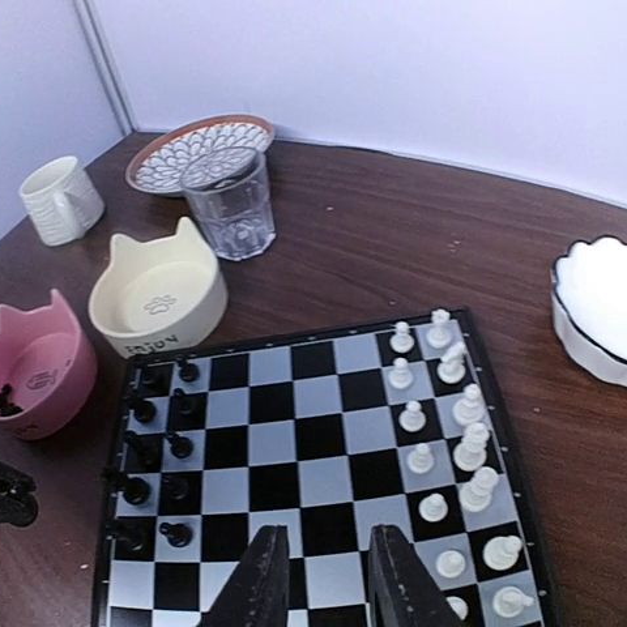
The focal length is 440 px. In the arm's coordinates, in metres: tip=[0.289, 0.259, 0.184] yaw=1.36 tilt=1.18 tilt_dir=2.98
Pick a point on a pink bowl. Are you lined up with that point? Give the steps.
Pink bowl: pixel (41, 353)
Where the gripper would land, going straight down: (370, 608)
Gap right in the image ≈ -0.303 m
Gap up in the image ≈ 0.209 m
Image right, in the arm's axes = (cos(yaw), sin(yaw)) = (cos(1.36), sin(1.36)) = (0.209, 0.978)
Image up, in the arm's axes = (-sin(yaw), cos(yaw)) = (-0.978, 0.209)
Move = gap right × image right + gap up × image up = -0.303 × (0.209, 0.978) + 0.209 × (-0.978, 0.209) = (-0.268, -0.253) m
Target = tip + move = (0.289, 0.259) + (-0.268, -0.253) = (0.021, 0.006) m
Length of the move = √((-0.268)² + (-0.253)²) = 0.369 m
Lined up (within 0.02 m)? 0.369 ≥ 0.02, so no
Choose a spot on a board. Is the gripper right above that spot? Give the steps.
Board: pixel (302, 447)
Where the gripper would land, going straight down: (370, 608)
Gap right in the image ≈ -0.038 m
Gap up in the image ≈ 0.105 m
Image right, in the arm's axes = (cos(yaw), sin(yaw)) = (cos(1.36), sin(1.36)) = (0.209, 0.978)
Image up, in the arm's axes = (-sin(yaw), cos(yaw)) = (-0.978, 0.209)
Move = gap right × image right + gap up × image up = -0.038 × (0.209, 0.978) + 0.105 × (-0.978, 0.209) = (-0.111, -0.015) m
Target = tip + move = (0.289, 0.259) + (-0.111, -0.015) = (0.178, 0.244) m
Length of the move = √((-0.111)² + (-0.015)²) = 0.112 m
Lined up (within 0.02 m)? 0.112 ≥ 0.02, so no
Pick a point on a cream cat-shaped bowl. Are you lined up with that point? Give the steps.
Cream cat-shaped bowl: pixel (160, 297)
Where the gripper would land, going straight down: (370, 608)
Gap right in the image ≈ -0.180 m
Gap up in the image ≈ 0.267 m
Image right, in the arm's axes = (cos(yaw), sin(yaw)) = (cos(1.36), sin(1.36)) = (0.209, 0.978)
Image up, in the arm's axes = (-sin(yaw), cos(yaw)) = (-0.978, 0.209)
Move = gap right × image right + gap up × image up = -0.180 × (0.209, 0.978) + 0.267 × (-0.978, 0.209) = (-0.299, -0.120) m
Target = tip + move = (0.289, 0.259) + (-0.299, -0.120) = (-0.010, 0.139) m
Length of the move = √((-0.299)² + (-0.120)²) = 0.322 m
Lined up (within 0.02 m)? 0.322 ≥ 0.02, so no
